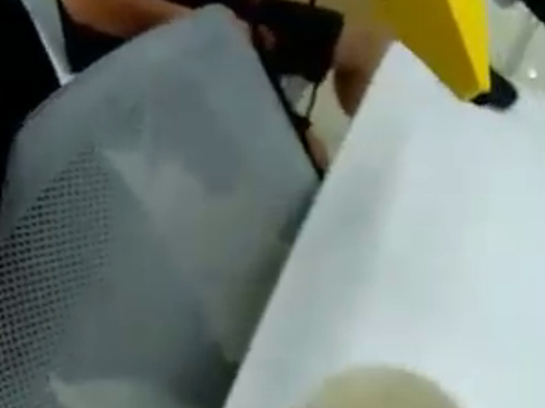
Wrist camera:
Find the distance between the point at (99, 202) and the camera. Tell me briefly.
It's about 19.5 cm away.
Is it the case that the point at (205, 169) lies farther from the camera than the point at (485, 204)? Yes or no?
no
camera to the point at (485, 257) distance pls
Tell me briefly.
I'd say 26.3 cm.
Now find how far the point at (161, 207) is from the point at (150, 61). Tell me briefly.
Estimated: 8.7 cm.
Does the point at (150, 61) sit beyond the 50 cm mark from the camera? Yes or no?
no
